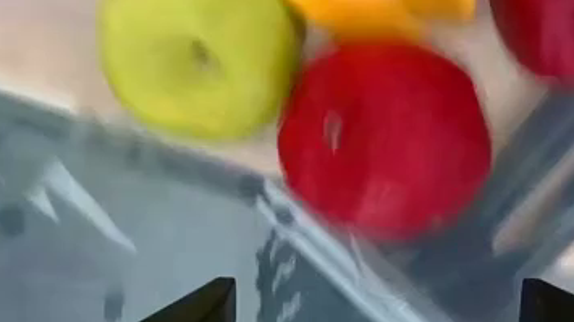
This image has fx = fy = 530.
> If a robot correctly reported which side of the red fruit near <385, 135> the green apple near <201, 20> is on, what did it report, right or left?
Left
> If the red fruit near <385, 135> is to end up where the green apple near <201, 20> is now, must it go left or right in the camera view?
Left
